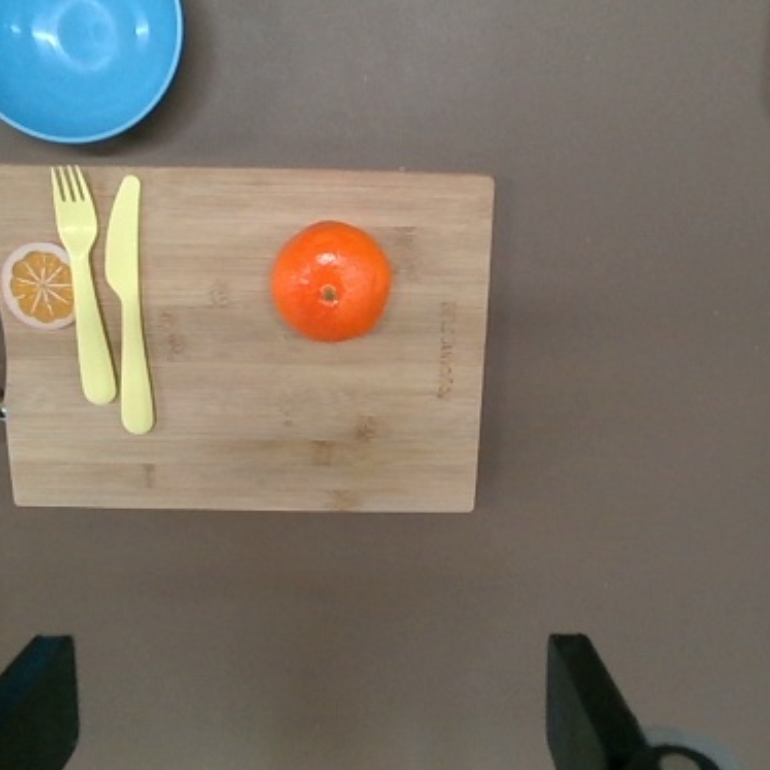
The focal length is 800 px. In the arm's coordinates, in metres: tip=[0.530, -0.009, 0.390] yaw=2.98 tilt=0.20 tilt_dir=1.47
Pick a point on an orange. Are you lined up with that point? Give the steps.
Orange: pixel (330, 283)
Going straight down, the gripper lands at: (339, 299)
Gap right in the image ≈ -0.006 m
Gap up in the image ≈ 0.010 m
Image right, in the arm's axes = (cos(yaw), sin(yaw)) = (cos(2.98), sin(2.98)) = (-0.987, 0.161)
Image up, in the arm's axes = (-sin(yaw), cos(yaw)) = (-0.161, -0.987)
Move = gap right · image right + gap up · image up = -0.006 · (-0.987, 0.161) + 0.010 · (-0.161, -0.987) = (0.004, -0.011) m
Target = tip + move = (0.530, -0.009) + (0.004, -0.011) = (0.534, -0.020) m
Distance to move = √(0.004² + (-0.011)²) = 0.012 m
Lined up (within 0.02 m)? 0.012 < 0.02, so yes
